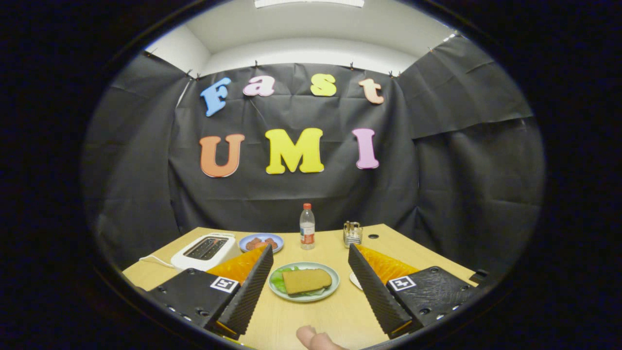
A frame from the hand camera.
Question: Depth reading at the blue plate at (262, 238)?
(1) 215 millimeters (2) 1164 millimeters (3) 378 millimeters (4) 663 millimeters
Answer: (4) 663 millimeters

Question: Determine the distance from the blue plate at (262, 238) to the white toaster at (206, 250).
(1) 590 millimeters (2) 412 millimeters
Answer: (2) 412 millimeters

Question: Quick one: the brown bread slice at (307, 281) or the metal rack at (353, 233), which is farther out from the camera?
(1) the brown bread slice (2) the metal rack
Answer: (2) the metal rack

